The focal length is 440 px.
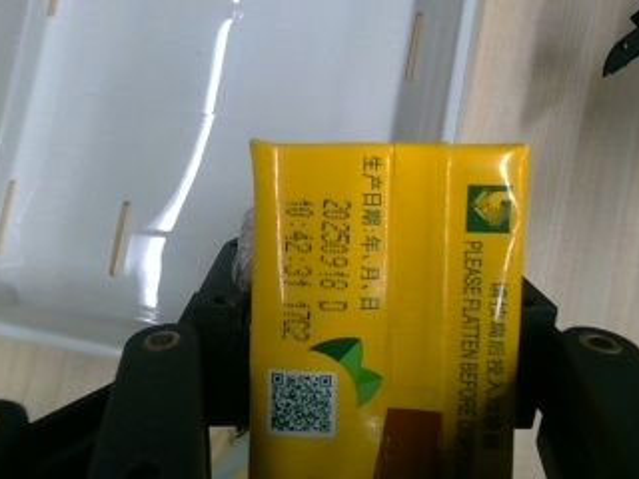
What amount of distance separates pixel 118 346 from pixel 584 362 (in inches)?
6.30

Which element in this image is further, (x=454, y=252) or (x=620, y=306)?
(x=620, y=306)

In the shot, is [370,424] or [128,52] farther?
[128,52]

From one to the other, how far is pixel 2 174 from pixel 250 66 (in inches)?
5.10

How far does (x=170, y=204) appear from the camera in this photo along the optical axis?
0.673 ft

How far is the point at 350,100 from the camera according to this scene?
0.21m

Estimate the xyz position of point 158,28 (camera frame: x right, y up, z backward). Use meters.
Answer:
(-0.079, 0.103, -0.210)

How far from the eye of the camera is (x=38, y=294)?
201mm

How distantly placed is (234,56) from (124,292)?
124 mm

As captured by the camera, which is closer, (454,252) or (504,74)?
(454,252)

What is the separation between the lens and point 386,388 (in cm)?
6.4

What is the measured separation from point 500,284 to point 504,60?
186mm

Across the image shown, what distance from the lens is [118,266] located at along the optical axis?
202mm

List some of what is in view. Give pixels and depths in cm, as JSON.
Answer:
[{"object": "flat yellow drink carton", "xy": [386, 300], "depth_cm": 6.4}]

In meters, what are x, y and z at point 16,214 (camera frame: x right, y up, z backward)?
(-0.144, 0.012, -0.204)

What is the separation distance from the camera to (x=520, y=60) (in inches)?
8.35

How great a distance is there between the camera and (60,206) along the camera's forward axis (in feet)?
0.67

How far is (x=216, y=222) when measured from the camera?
204 mm
